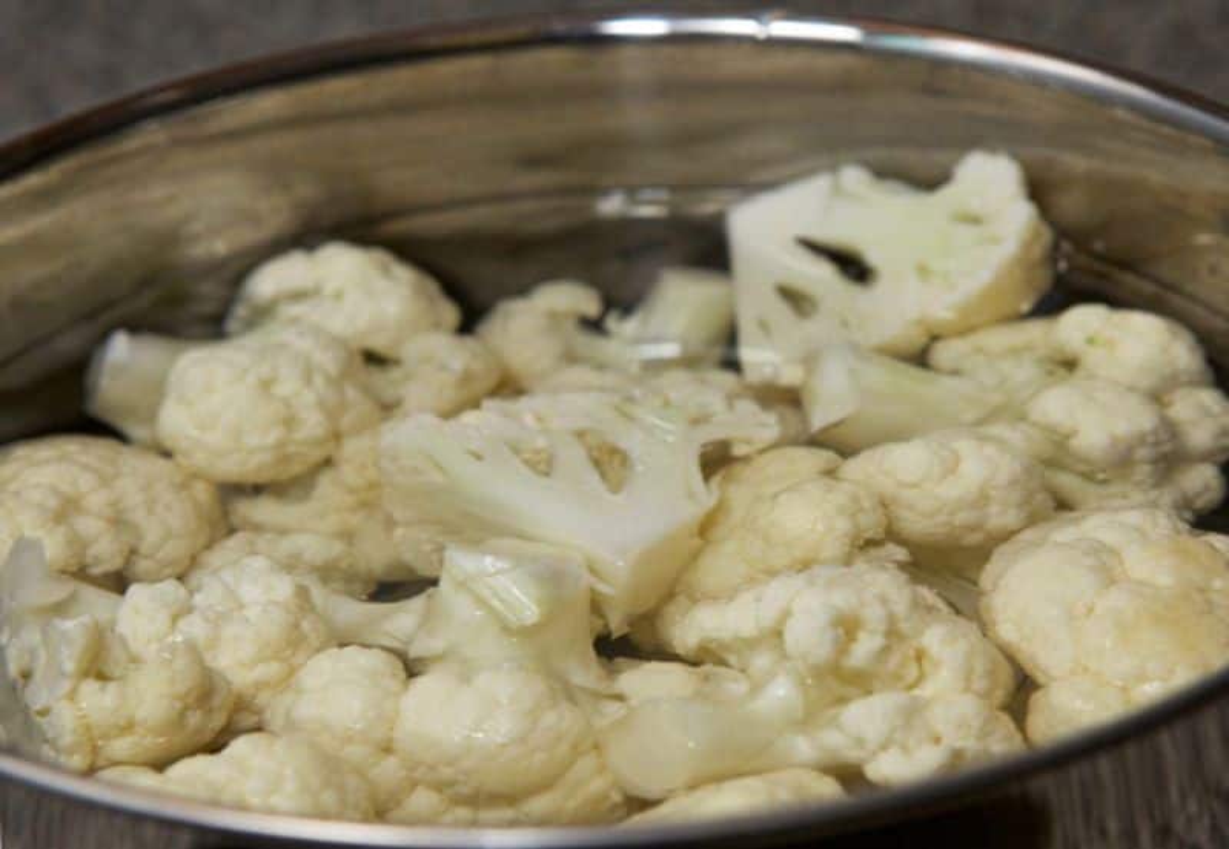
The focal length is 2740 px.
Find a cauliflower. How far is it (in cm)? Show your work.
Location: (784, 730)
Edge pixels: (599, 726), (1017, 733)
Apparent size = sqrt((1017 - 599)^2 + (733 - 726)^2) = 418 px
Physical size ≈ 6.4 cm
Depth = focal length * physical size / apparent size = 2740 * 6.4 / 418 = 42.0 cm
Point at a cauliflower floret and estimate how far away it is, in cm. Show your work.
Location: (572, 479)
Edge pixels: (384, 473), (768, 442)
Apparent size = sqrt((768 - 384)^2 + (473 - 442)^2) = 385 px
Physical size ≈ 6.6 cm
Depth = focal length * physical size / apparent size = 2740 * 6.6 / 385 = 47.0 cm
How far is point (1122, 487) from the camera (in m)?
0.483
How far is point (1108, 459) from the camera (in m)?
0.478
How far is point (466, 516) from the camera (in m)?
0.472
